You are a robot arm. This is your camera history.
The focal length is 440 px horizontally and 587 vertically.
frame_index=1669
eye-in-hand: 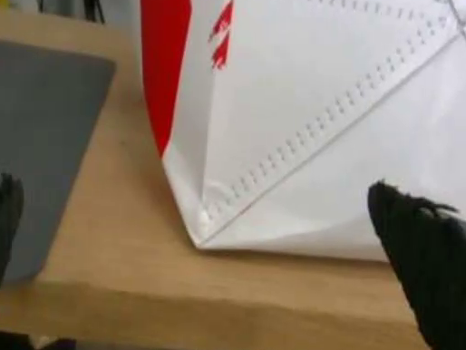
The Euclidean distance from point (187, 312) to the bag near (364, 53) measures 11 cm.
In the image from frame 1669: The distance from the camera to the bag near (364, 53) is 20 cm.
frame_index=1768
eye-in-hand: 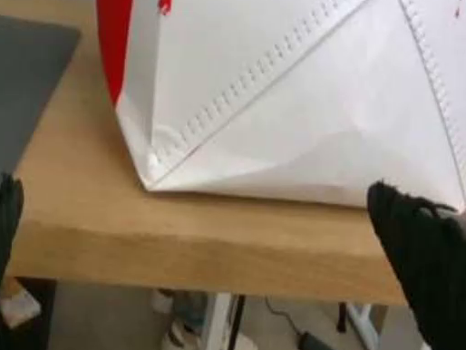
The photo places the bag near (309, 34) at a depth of 21 cm.
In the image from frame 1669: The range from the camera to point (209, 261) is 20 cm.
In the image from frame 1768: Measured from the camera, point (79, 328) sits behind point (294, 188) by 103 cm.
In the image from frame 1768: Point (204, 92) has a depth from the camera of 21 cm.
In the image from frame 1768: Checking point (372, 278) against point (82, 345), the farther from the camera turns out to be point (82, 345).
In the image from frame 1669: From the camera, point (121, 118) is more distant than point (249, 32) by 16 cm.
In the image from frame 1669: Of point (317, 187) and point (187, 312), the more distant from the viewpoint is point (317, 187).
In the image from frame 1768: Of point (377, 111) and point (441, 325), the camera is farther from point (377, 111).
